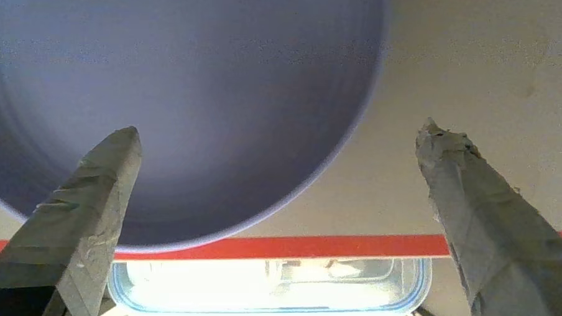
Find the depth of the spot at pixel (262, 117). [m] No need to be exact. 0.19m
Need depth of the spot at pixel (515, 18) from the camera. [m] No need to be exact. 0.20m
How far back from the lens is the spot at pixel (295, 310)? [m] No need to be exact. 0.37m
